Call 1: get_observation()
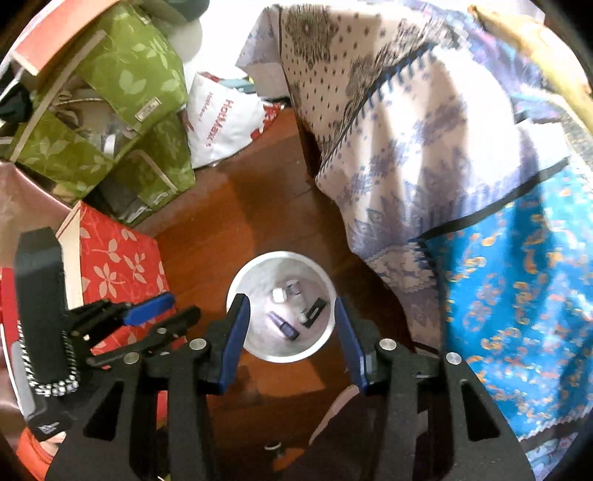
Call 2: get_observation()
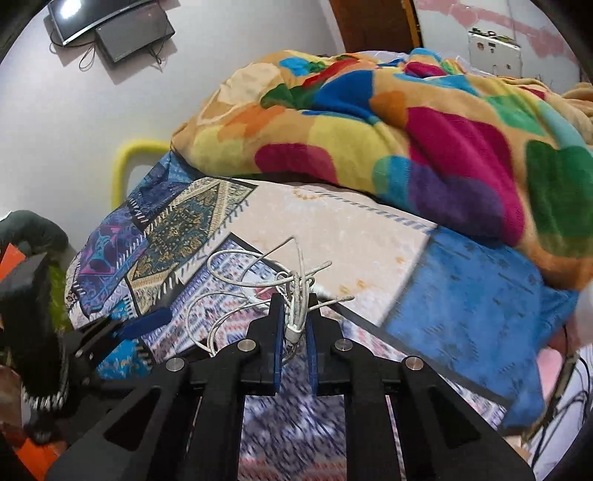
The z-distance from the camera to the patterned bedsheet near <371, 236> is 8 in.
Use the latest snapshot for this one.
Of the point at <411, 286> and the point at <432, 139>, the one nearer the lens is the point at <411, 286>.
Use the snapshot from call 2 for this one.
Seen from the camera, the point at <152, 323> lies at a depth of 7 in.
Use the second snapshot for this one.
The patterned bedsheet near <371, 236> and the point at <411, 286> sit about 2 in from each other.
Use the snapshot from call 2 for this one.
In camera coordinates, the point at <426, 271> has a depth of 6 in.
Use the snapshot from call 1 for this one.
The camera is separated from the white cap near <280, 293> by 20 in.
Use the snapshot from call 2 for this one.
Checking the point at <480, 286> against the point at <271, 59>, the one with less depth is the point at <480, 286>.
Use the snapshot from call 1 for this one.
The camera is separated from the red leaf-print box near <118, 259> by 17 in.
